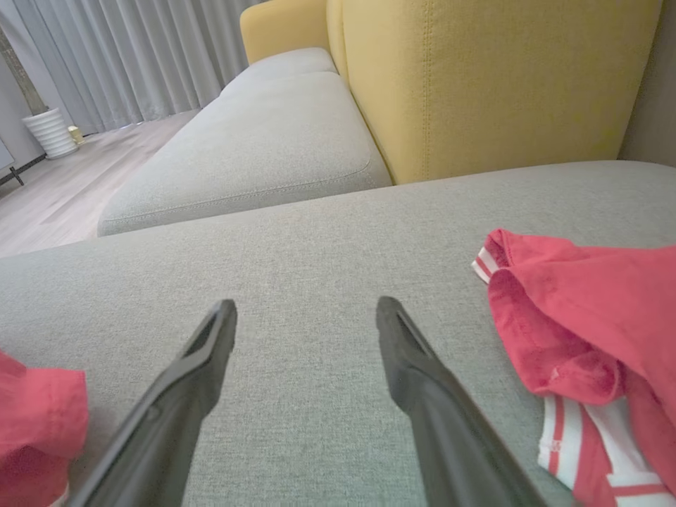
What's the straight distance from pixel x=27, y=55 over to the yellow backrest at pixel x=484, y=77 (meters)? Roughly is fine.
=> Roughly 4.19 meters.
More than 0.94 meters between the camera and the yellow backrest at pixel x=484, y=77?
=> no
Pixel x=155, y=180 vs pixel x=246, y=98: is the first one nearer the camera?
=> yes
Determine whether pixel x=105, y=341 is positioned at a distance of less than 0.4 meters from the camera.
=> yes
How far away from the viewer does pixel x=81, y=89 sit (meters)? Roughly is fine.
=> Approximately 3.30 meters.
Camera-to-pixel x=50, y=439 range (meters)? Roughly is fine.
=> The depth is 0.14 meters.
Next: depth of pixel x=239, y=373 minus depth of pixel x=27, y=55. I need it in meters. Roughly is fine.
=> I'd say -2.70 meters.
